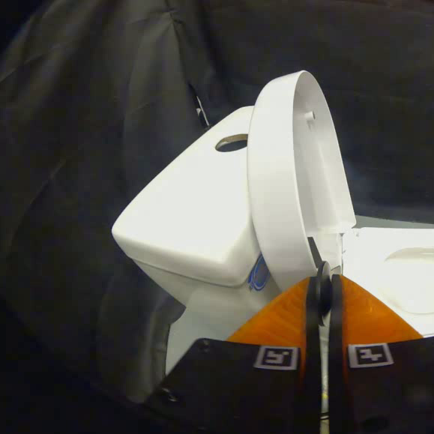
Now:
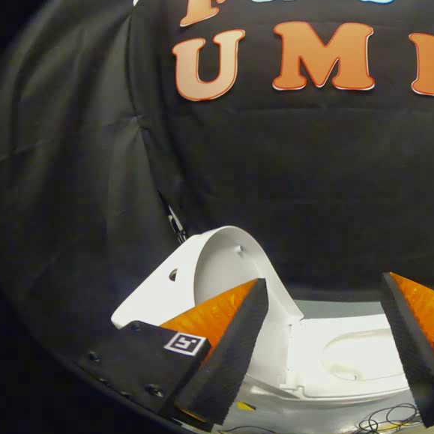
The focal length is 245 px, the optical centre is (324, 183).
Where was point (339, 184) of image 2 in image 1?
[396, 85]
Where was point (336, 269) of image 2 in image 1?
[374, 179]
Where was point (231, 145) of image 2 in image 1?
[280, 35]
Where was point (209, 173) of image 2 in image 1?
[249, 65]
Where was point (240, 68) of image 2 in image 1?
out of view
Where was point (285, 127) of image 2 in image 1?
[345, 19]
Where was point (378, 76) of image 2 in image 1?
out of view
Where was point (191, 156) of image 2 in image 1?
[230, 47]
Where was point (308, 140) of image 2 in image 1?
[369, 35]
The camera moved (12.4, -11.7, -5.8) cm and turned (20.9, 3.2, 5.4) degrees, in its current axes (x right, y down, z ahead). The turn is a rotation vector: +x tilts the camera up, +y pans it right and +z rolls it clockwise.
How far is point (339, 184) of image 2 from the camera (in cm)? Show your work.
In image 1: (396, 85)
Lens distortion: too large to triangulate
Depth ≈ 95.7 cm
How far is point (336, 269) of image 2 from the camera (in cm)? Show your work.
In image 1: (374, 179)
Lens distortion: too large to triangulate
Depth ≈ 112.8 cm
